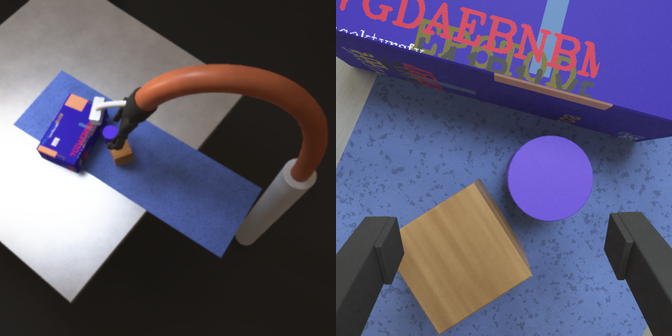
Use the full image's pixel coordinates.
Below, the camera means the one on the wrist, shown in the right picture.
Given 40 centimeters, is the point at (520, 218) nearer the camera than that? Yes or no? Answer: yes
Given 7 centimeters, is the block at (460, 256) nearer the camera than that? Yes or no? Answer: no
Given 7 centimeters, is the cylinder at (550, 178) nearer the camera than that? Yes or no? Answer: no
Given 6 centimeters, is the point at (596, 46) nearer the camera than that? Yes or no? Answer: no
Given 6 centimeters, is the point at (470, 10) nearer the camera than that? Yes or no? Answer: no
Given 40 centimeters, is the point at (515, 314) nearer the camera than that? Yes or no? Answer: yes
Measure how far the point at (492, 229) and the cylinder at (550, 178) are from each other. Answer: Roughly 3.6 centimeters in a straight line.
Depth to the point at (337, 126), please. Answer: Roughly 18.7 centimeters.
